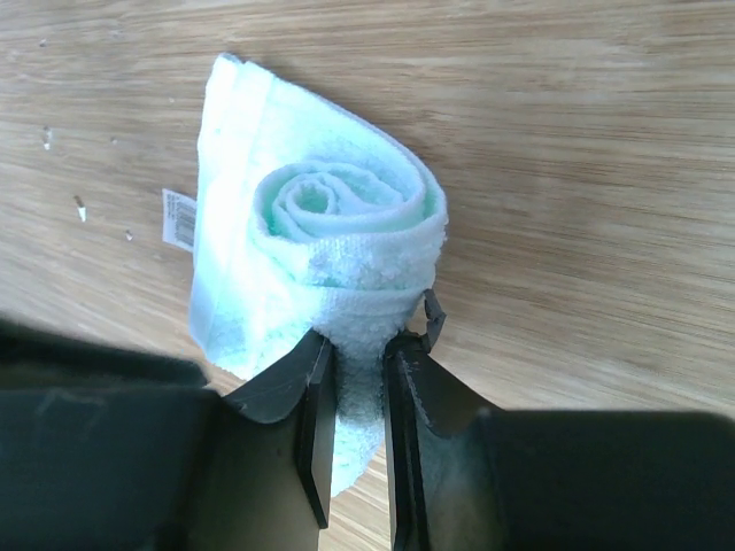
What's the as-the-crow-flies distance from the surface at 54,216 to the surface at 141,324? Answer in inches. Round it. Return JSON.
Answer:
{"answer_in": 4}
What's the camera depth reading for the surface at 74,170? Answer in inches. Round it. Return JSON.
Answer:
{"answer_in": 10}
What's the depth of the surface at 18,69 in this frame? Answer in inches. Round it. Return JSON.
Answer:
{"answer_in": 10}
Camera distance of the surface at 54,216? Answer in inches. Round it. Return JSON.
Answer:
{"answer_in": 12}
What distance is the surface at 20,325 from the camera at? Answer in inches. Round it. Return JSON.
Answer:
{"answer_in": 6}
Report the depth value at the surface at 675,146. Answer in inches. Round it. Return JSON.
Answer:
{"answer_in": 4}
